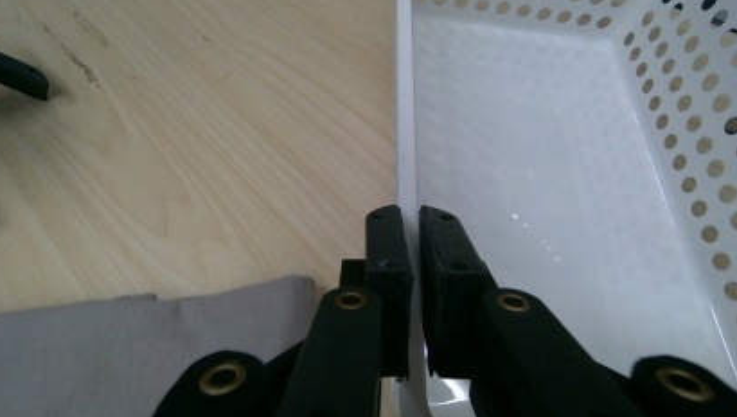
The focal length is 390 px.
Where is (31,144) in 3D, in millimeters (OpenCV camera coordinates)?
(-223, -42, 257)

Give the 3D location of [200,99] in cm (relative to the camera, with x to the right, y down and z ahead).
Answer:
(-11.5, -7.5, 26.7)

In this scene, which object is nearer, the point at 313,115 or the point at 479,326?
the point at 479,326

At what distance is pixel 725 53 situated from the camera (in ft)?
0.65

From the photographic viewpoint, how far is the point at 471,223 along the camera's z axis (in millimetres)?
202

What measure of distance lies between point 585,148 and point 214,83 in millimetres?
246

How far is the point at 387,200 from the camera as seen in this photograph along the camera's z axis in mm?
222

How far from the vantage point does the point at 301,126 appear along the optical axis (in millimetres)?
251

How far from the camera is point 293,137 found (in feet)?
0.81

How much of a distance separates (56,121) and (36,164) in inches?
1.40

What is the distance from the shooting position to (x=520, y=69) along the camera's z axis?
0.26 m

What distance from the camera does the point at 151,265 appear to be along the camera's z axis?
0.21 meters

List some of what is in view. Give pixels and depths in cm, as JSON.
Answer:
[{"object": "basket", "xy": [545, 162], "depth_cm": 22.4}]

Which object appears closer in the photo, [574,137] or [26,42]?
[574,137]

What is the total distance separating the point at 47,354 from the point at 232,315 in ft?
0.25

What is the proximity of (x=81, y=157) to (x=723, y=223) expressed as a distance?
0.37 m

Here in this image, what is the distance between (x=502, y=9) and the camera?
26.1 centimetres

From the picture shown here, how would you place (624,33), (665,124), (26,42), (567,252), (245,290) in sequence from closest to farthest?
(245,290)
(567,252)
(665,124)
(624,33)
(26,42)
